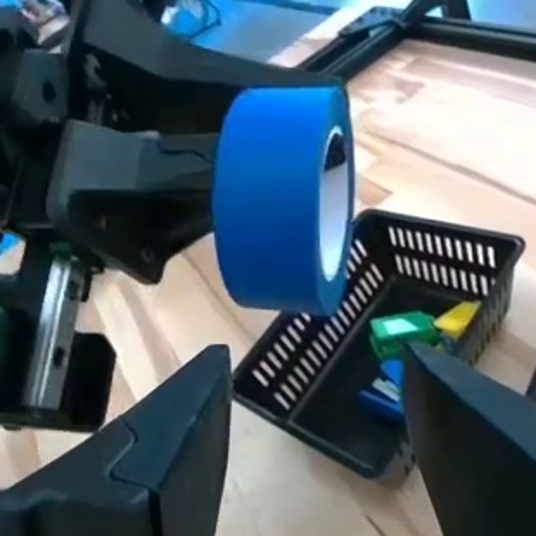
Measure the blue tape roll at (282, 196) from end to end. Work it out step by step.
Actual size ≈ 5.6 cm
Edges: (283, 87), (283, 310)
Size in the image = 310 − 87 = 223 px
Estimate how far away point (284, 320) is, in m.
0.35
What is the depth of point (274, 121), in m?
0.13
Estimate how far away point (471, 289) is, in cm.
35.0
